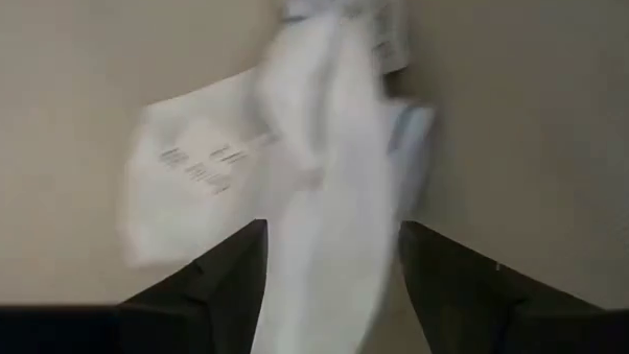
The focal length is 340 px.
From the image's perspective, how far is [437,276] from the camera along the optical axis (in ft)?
0.28

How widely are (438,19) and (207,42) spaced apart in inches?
6.89

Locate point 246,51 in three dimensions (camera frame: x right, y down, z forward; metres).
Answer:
(-0.047, -0.087, 0.229)

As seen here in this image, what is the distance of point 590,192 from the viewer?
299 millimetres

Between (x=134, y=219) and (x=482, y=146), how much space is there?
270mm

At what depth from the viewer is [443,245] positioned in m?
0.08

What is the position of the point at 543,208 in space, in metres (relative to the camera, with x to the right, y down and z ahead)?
(0.198, 0.027, 0.291)

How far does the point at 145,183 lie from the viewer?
222 millimetres

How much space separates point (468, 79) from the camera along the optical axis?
0.27 meters

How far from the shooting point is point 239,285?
0.235 feet

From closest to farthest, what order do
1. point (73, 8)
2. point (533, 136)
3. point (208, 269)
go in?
point (208, 269) → point (73, 8) → point (533, 136)

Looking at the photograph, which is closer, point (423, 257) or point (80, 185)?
point (423, 257)

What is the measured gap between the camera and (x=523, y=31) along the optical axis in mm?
275

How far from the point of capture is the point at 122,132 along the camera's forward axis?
21.8cm

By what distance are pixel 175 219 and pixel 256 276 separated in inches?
6.49

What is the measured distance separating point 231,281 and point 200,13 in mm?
212

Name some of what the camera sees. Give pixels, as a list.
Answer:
- white garment (317, 179)
